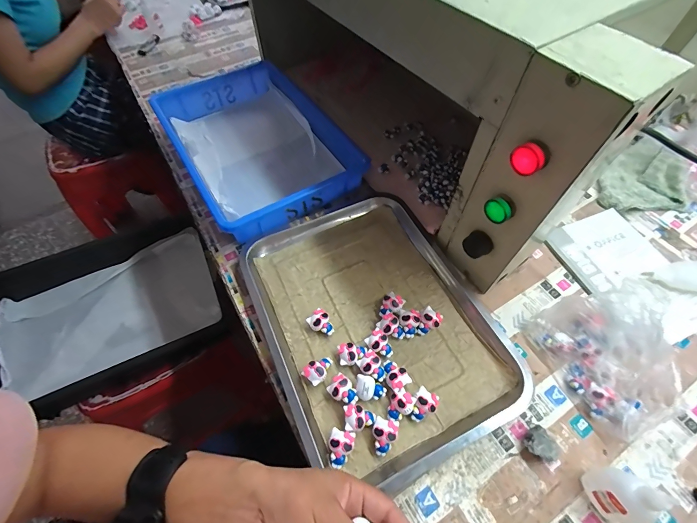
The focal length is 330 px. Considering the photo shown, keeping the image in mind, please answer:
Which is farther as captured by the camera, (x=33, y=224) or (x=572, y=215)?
(x=33, y=224)

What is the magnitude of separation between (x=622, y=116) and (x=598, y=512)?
0.367m

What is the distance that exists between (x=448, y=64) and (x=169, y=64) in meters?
0.828

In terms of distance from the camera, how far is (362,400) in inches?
14.44

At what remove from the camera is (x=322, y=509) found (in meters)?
0.242

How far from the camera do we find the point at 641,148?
0.575m

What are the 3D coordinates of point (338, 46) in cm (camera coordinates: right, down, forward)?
(-2.1, -46.3, 71.1)

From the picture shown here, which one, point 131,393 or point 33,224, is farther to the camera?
point 33,224

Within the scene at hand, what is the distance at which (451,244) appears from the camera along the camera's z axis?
45.9 centimetres

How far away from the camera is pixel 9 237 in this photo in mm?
1417

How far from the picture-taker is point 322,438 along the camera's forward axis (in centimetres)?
35.1

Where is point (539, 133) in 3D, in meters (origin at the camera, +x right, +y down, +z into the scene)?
(0.162, -0.108, 0.278)

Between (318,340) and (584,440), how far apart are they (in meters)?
0.315

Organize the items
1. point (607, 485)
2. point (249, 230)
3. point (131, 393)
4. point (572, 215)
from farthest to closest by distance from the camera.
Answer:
point (131, 393) → point (572, 215) → point (249, 230) → point (607, 485)

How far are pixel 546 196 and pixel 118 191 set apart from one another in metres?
1.285

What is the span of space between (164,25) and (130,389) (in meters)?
0.982

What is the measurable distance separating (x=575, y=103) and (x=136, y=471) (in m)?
0.452

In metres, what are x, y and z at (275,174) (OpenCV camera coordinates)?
(-0.137, -0.164, 0.620)

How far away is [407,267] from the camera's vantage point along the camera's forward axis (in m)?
0.467

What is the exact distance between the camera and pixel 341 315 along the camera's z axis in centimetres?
43.3

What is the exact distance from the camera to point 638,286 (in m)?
0.357

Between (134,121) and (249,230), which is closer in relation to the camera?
(249,230)

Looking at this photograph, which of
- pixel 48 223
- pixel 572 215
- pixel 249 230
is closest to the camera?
pixel 249 230
